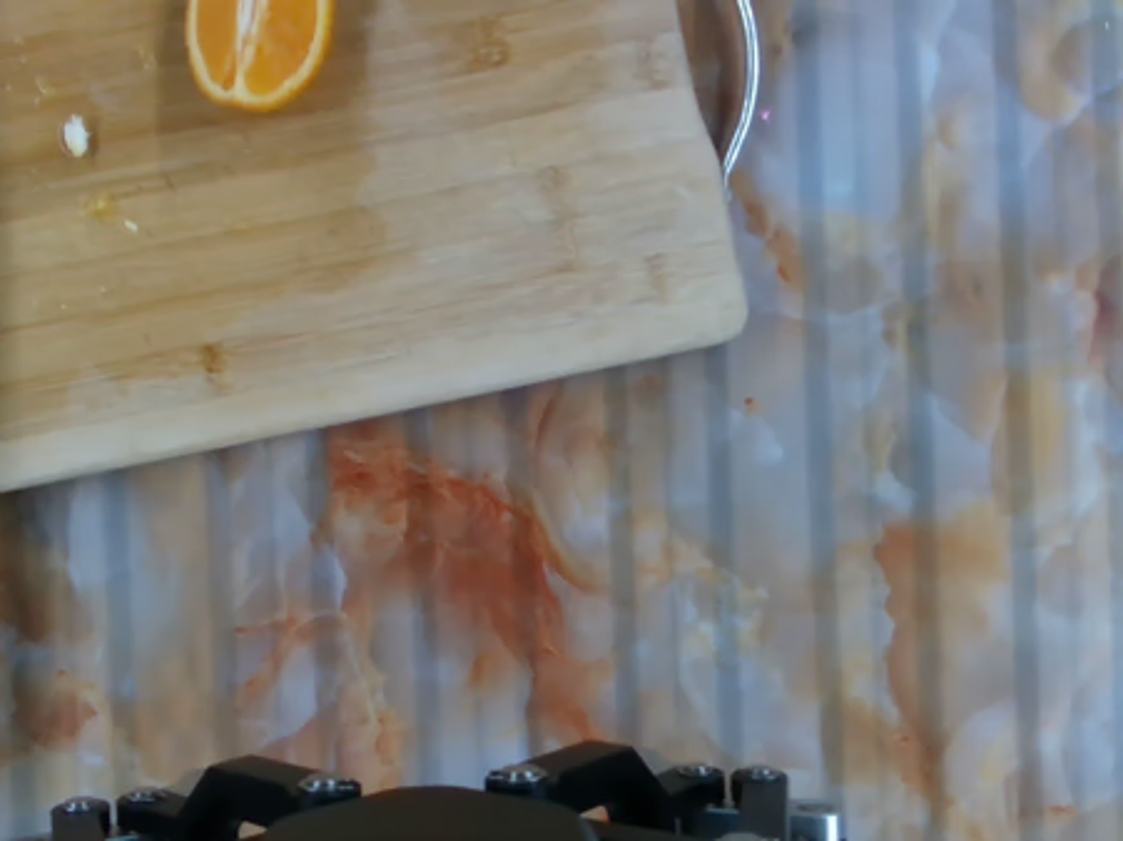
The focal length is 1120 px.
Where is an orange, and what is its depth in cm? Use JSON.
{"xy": [287, 46], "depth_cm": 40.0}
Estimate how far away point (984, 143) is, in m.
0.449
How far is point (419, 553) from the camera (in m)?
0.446
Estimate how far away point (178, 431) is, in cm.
42.5
